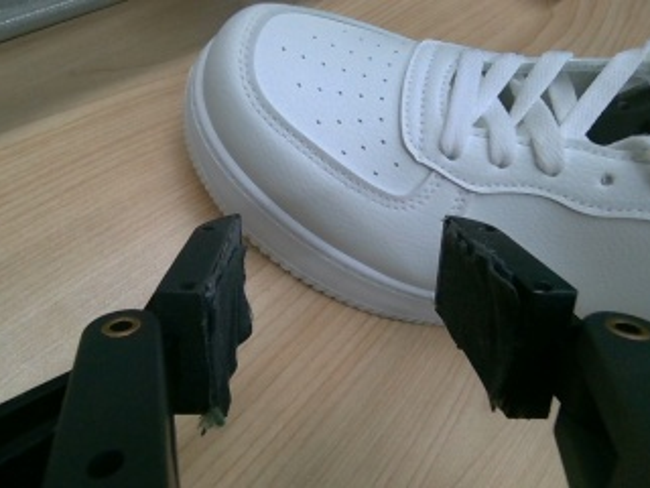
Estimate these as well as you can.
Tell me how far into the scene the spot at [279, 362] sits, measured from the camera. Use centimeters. Roughly 16.7 centimeters from the viewpoint.
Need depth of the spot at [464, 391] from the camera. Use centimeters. The spot at [464, 391] sits about 19.1 centimeters away.
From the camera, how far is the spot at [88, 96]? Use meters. Roughly 0.180 meters from the viewpoint.
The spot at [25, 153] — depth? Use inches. The spot at [25, 153] sits about 6.4 inches away.
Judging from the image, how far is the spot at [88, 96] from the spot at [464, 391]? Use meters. I'd say 0.202 meters.
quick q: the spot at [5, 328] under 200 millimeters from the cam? yes
